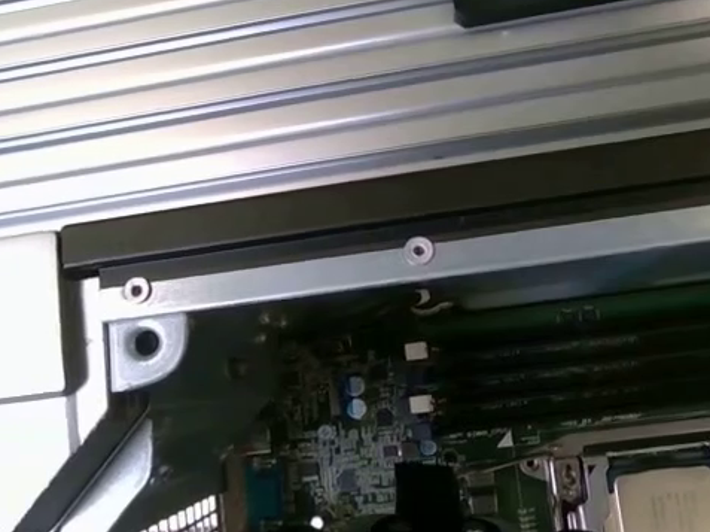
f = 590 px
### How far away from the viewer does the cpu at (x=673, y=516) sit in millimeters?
210 mm

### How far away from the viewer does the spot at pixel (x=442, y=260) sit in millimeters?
99 mm

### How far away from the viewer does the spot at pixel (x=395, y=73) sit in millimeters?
292 mm

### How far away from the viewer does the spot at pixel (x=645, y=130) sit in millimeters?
269 mm

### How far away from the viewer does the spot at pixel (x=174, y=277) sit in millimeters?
105 mm

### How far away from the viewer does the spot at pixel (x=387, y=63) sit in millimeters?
293 mm

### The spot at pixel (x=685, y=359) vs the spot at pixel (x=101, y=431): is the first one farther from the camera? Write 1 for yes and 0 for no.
1

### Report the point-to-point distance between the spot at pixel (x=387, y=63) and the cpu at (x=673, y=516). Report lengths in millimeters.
235 mm

